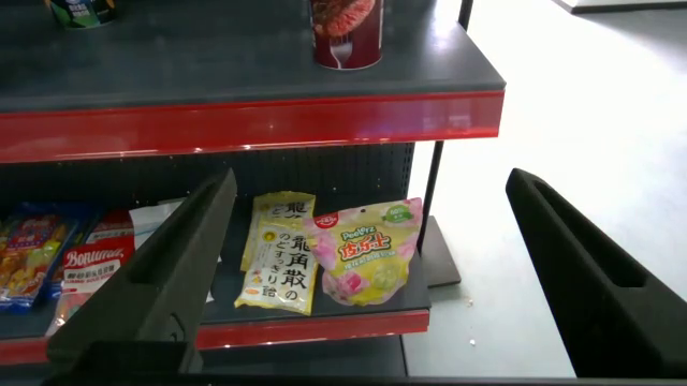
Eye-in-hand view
distance from the can at column 347, row 20 to the yellow packet at column 282, row 269	0.46 meters.
breadth of the yellow packet at column 282, row 269	0.12 meters.
more distant: the yellow packet at column 282, row 269 or the can at column 347, row 20	The yellow packet.
